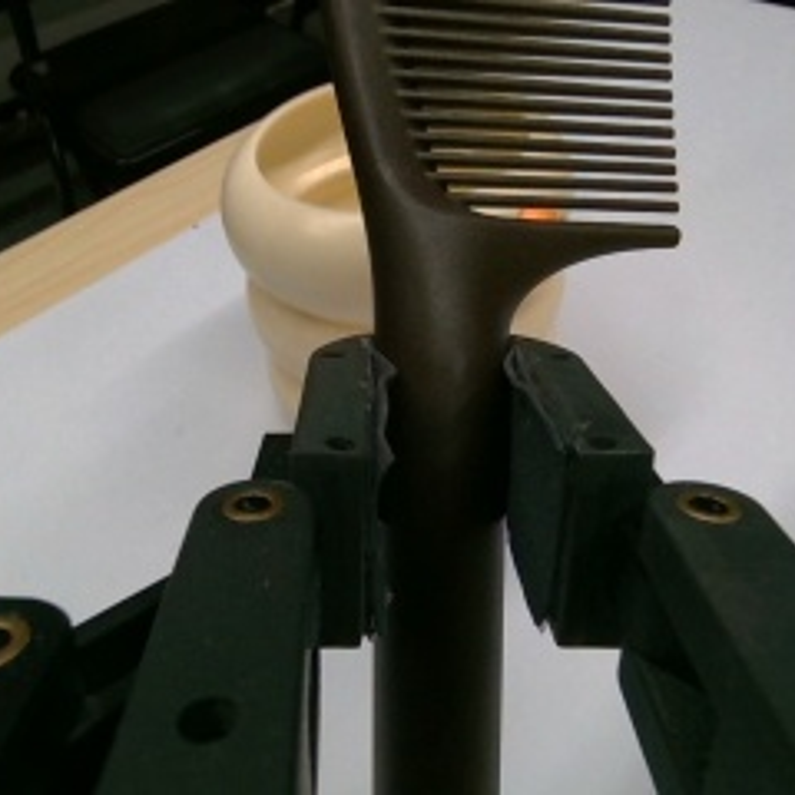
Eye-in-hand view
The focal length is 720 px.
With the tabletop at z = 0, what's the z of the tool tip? about 11.4 centimetres
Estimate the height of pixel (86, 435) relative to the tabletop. about 0.0 centimetres
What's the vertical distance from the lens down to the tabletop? about 19.8 centimetres
